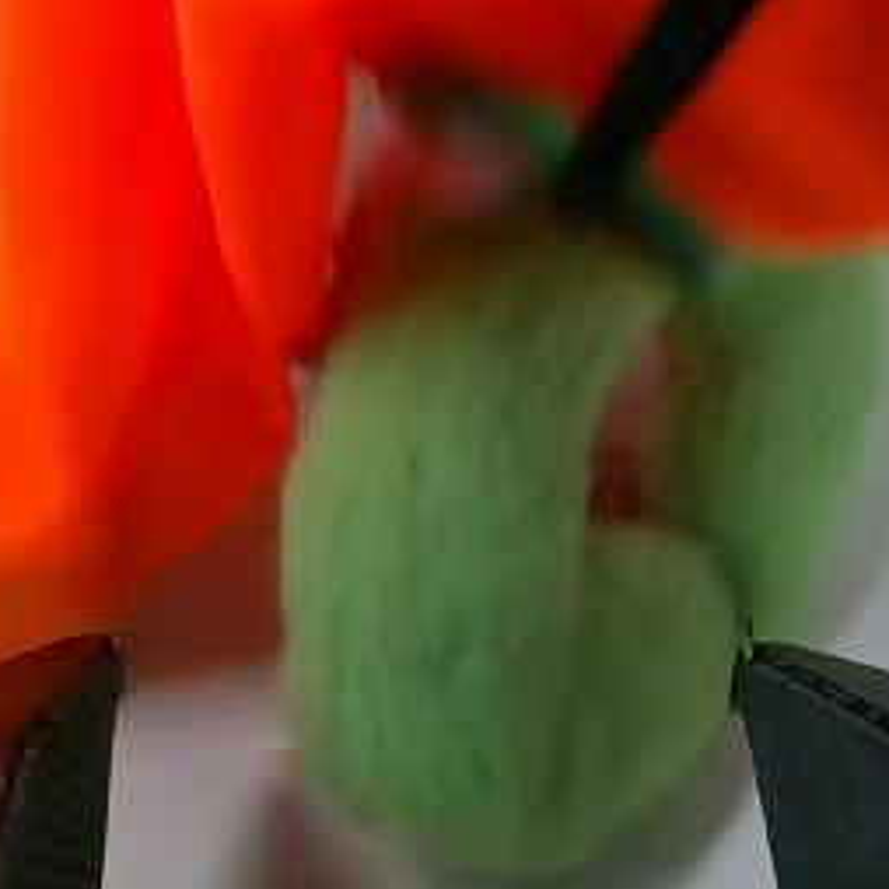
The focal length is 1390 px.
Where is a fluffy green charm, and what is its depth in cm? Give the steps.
Pixel: (509, 652)
Opposite edges: (449, 864), (641, 250)
Apparent size = √((641 − 449)² + (864 − 250)²) = 643 px
Actual size ≈ 4.6 cm
Depth = focal length × actual size ÷ apparent size = 1390 × 4.6 ÷ 643 = 9.9 cm
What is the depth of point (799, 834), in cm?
9.0
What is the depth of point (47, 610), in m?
0.110
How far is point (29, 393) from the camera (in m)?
0.103
